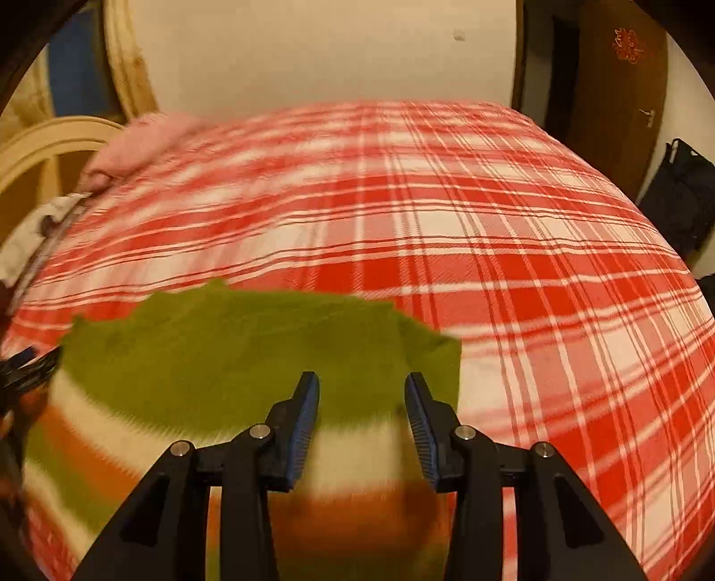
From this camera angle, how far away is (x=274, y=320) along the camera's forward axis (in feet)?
0.603

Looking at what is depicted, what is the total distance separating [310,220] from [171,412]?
8.86 inches

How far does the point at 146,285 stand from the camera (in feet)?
0.824

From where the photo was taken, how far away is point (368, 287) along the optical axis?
214mm

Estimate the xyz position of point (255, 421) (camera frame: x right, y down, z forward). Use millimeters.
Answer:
(-61, 66, 142)

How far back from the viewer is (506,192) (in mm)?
310

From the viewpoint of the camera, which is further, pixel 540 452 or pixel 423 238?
pixel 423 238

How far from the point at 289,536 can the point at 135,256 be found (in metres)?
0.386

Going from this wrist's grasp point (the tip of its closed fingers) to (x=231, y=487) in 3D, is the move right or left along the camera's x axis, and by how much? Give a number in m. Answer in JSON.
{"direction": "left", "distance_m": 0.033}

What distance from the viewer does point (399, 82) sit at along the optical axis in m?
1.276

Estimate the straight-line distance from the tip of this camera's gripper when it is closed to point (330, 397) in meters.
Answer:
0.030

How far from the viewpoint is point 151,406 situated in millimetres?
146

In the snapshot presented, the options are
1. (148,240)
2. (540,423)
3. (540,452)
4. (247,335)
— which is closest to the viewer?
(540,452)

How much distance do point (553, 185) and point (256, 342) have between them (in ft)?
1.561

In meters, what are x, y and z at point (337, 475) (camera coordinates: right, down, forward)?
(-0.012, 0.083, 0.118)

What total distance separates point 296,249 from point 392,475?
0.205 m

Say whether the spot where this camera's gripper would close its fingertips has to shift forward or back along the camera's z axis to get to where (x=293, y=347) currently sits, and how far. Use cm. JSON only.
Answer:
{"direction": "forward", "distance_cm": 4.2}

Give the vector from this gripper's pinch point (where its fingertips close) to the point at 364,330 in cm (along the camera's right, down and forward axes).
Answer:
(0.2, -2.2, 4.4)

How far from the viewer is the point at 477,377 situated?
0.539 ft

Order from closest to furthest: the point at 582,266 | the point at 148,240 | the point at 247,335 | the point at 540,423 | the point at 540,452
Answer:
the point at 540,452 < the point at 540,423 < the point at 247,335 < the point at 582,266 < the point at 148,240

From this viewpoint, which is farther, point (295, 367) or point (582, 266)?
point (582, 266)

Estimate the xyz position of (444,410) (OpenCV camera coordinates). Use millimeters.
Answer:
(30, 36, 89)

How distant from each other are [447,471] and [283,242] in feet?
0.804

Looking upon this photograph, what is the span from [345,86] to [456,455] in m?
1.842

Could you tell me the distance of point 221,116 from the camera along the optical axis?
47.06 inches

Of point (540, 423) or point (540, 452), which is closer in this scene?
point (540, 452)

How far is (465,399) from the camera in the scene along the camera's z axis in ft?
0.512
